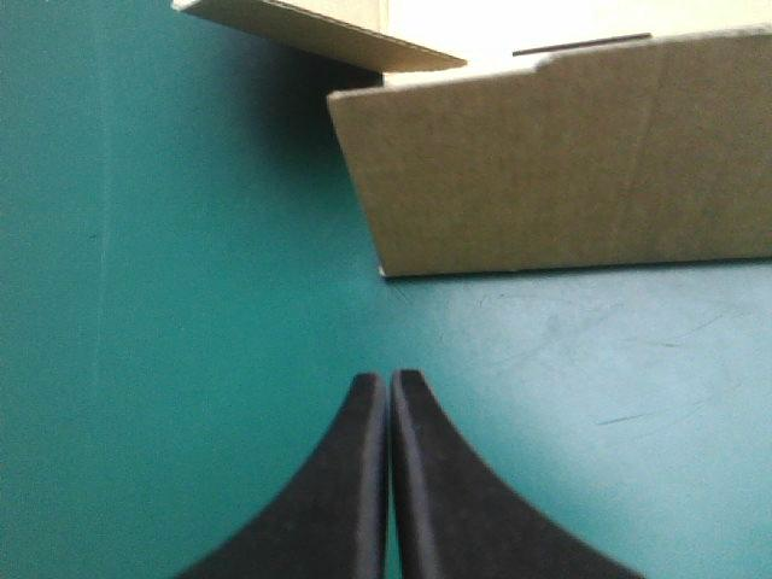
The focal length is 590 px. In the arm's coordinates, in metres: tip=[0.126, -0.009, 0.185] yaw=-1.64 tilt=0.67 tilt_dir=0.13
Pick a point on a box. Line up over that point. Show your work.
Box: at (563, 133)
Going straight down, the gripper lands at: (435, 427)
Error right in the image ~ 0.047 m
Error up in the image ~ 0.076 m
Image right, in the arm's axes = (cos(yaw), sin(yaw)) = (cos(-1.64), sin(-1.64)) = (-0.069, -0.998)
Image up, in the arm's axes = (-sin(yaw), cos(yaw)) = (0.998, -0.069)
Move = error right * image right + error up * image up = 0.047 * (-0.069, -0.998) + 0.076 * (0.998, -0.069) = (0.073, -0.052) m
New position = tip + move = (0.126, -0.009) + (0.073, -0.052) = (0.199, -0.061) m
Length of the move = sqrt(0.073**2 + (-0.052)**2) = 0.090 m
Lined up already (within 0.02 m)? 0.090 >= 0.02, so no
